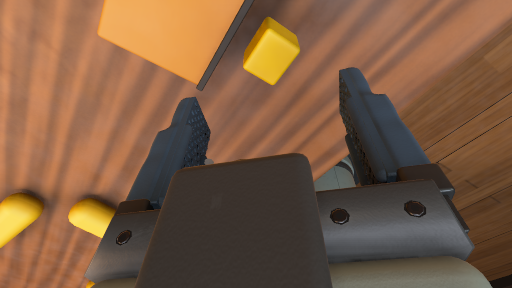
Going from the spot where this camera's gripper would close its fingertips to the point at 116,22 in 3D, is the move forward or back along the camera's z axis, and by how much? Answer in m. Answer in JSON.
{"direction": "forward", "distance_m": 0.040}

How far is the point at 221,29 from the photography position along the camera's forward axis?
0.664 feet

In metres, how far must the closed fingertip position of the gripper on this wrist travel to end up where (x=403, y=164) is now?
0.087

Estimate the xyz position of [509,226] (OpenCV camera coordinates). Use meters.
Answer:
(1.737, 0.565, 1.805)

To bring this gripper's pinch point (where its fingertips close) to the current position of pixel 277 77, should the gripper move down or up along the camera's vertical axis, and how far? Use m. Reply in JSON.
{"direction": "up", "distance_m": 0.028}

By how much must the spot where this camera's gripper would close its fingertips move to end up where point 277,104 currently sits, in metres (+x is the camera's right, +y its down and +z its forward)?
(0.018, -0.022, 0.152)

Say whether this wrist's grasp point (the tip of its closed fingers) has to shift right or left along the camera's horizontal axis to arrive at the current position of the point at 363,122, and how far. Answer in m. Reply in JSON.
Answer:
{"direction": "right", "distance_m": 0.036}

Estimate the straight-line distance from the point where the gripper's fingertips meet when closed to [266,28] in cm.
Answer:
6.3

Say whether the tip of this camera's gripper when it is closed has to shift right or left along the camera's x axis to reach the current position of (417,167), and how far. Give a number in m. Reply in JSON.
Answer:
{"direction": "right", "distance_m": 0.043}

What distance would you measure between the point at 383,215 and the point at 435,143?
1.533 meters

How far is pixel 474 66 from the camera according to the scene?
1.052m

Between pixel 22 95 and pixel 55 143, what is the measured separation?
7.5 cm

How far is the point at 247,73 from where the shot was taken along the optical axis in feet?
0.930

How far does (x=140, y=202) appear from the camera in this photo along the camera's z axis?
97mm

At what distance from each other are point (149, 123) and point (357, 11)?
0.861ft

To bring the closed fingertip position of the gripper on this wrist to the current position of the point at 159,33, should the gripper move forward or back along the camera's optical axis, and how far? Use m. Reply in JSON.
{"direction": "forward", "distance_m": 0.047}

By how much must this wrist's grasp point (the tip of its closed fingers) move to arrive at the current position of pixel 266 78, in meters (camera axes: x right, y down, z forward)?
(0.001, -0.027, 0.049)

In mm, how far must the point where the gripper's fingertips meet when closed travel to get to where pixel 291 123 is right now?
174

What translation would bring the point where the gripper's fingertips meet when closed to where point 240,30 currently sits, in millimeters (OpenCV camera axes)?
(-22, -85, 97)

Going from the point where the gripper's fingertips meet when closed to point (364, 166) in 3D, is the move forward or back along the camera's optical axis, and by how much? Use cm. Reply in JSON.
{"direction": "back", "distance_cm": 4.1}
